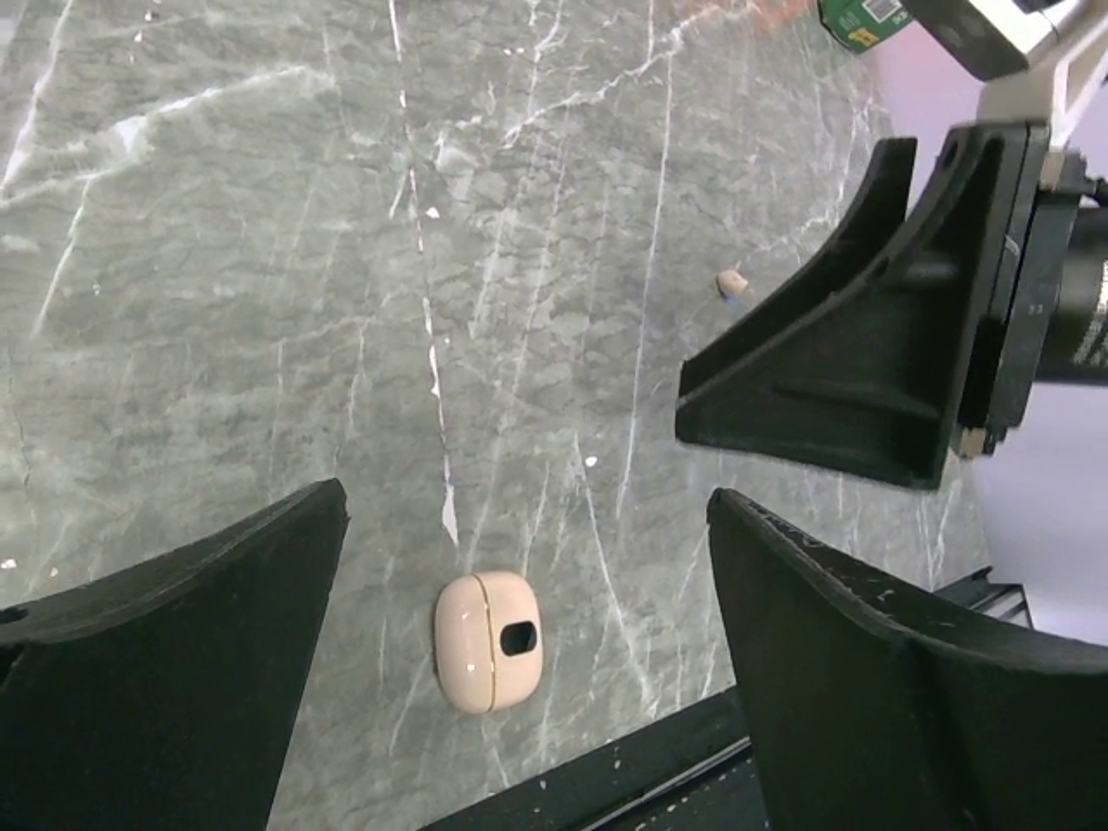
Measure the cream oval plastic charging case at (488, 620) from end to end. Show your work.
True span: about 5.3 cm
Edges: (488, 572), (488, 710)
Span in the image = 710 - 572 = 138 px
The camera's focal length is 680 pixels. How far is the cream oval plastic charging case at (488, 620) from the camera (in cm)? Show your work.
Distance from the camera = focal length * true span / span in the image = 680 * 5.3 / 138 = 26.1 cm
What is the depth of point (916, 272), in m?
0.185
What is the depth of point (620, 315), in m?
0.382
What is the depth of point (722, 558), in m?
0.134
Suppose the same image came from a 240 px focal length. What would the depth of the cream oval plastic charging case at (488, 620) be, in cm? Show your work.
Distance from the camera = focal length * true span / span in the image = 240 * 5.3 / 138 = 9.2 cm
